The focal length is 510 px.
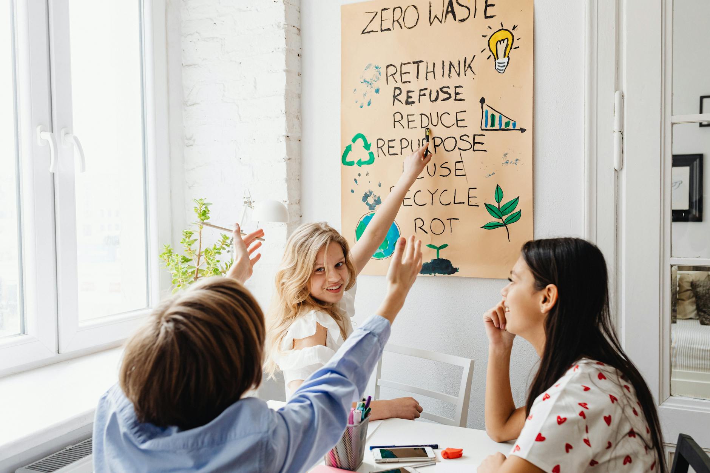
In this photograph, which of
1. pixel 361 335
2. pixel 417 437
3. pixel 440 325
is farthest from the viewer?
pixel 440 325

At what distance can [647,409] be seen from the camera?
3.43 ft

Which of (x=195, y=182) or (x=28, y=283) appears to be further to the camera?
(x=195, y=182)

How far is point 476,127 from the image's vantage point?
75.1 inches

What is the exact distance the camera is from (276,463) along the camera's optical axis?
0.72m

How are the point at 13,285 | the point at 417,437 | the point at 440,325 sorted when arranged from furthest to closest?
the point at 440,325 > the point at 13,285 > the point at 417,437

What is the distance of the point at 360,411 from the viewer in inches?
46.5

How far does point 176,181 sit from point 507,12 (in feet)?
5.14

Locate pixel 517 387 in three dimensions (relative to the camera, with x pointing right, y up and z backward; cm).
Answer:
(61, -57, -190)

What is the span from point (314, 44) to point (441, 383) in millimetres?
1523

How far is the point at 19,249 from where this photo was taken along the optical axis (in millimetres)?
1700

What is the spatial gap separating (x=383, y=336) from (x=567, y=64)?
1388 millimetres

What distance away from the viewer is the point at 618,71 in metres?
1.74

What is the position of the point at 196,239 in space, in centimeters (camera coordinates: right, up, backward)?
(-68, -1, -217)

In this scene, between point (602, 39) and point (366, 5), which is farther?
point (366, 5)

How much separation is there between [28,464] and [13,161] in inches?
37.5

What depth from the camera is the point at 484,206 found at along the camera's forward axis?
191 centimetres

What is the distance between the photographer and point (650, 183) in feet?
5.57

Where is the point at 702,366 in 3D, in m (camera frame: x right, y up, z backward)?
(1.15, -0.43, -1.68)

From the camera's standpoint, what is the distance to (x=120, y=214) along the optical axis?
2.11 m

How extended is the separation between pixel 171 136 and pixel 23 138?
684 millimetres

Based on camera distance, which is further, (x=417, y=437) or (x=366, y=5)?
(x=366, y=5)

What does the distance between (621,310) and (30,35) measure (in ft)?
7.29
